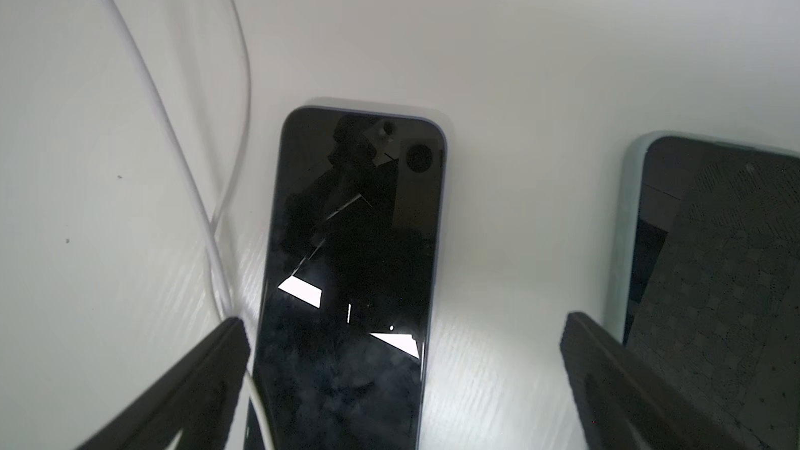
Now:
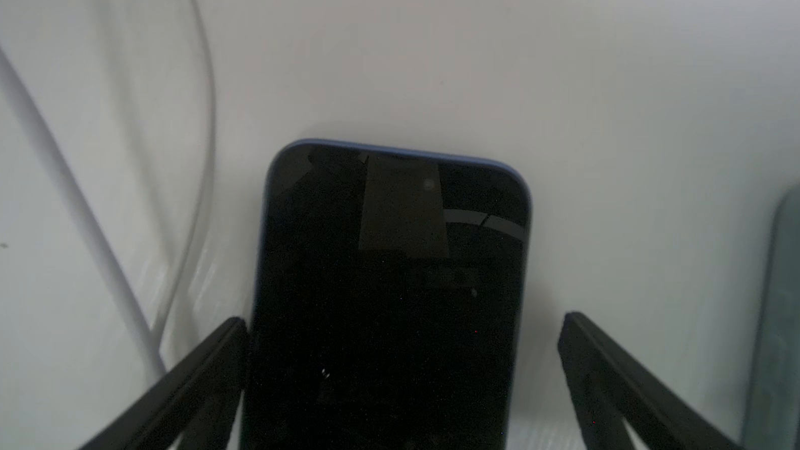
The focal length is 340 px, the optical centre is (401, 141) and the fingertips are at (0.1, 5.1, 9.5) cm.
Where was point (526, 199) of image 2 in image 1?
[444, 142]
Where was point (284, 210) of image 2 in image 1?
[291, 168]
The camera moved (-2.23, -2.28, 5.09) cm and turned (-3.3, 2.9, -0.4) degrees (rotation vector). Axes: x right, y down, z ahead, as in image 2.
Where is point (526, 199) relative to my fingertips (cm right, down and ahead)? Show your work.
Same point in image 1: (444, 142)
Lens distortion: small
With the camera's turn undone = (444, 142) rotated by (3.3, -2.9, 0.4) degrees = (427, 123)
Parallax in x = 427 − 526 = -99 px
Pixels from centre = 427 − 401 = 26 px
Depth = (focal length × move right − pixels from centre × move ahead) ÷ parallax = (340 × (-2.23) − 26 × 5.09) ÷ (-99) = (-758.2 − 132.34) ÷ (-99) = -890.54 ÷ (-99) = 9.0 cm
Right of the camera = (x − centre x) × depth ÷ focal length = (526 − 401) × 9.0 ÷ 340 = 3.3 cm
Down from the camera = (y − centre y) × depth ÷ focal length = (199 − 141) × 9.0 ÷ 340 = 1.5 cm
Offset = (right, down, depth) − fingertips = (3.3, 1.5, 9.0) − (0.1, 5.1, 9.5) = (3.2, -3.6, -0.5) cm
Would closing now pinch that exact spot? no
